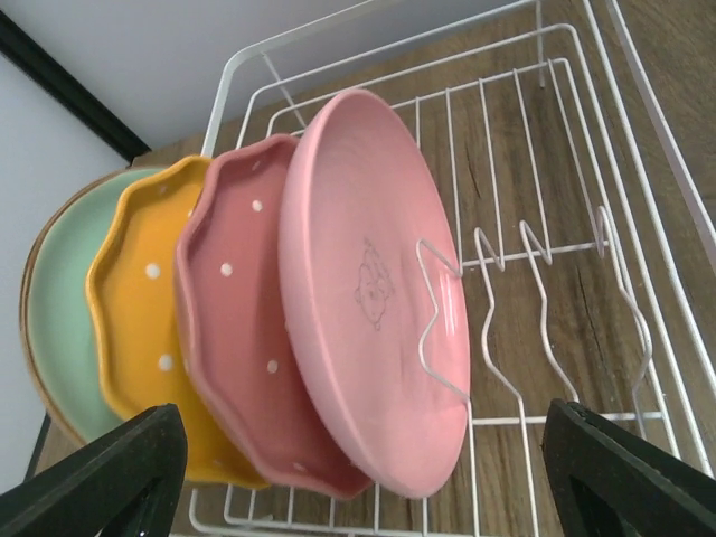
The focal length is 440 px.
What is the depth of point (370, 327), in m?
0.22
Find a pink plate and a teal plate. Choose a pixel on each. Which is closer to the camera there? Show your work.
Pink plate: at (361, 200), depth ≈ 23.3 cm
Teal plate: at (56, 321), depth ≈ 20.4 cm
Depths: 20.4 < 23.3
Closer to the camera: teal plate
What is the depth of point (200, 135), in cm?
58.4
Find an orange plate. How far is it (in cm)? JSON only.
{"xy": [128, 285], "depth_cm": 21.3}
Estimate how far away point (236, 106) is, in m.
0.62
